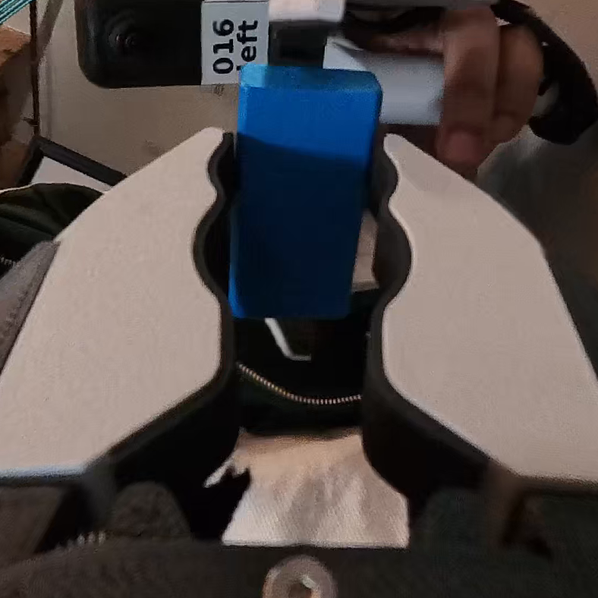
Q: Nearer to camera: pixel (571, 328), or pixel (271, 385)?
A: Pixel (571, 328)
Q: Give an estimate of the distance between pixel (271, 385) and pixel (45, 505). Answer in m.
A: Roughly 0.322 metres
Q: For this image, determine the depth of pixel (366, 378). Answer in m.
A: Roughly 0.079 metres
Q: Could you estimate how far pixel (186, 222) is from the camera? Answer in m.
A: Roughly 0.099 metres
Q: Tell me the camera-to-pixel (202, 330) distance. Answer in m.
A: Roughly 0.082 metres
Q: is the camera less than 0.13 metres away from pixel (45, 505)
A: Yes
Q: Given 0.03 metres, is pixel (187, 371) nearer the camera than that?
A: No
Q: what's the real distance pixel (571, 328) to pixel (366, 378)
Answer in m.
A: Roughly 0.029 metres
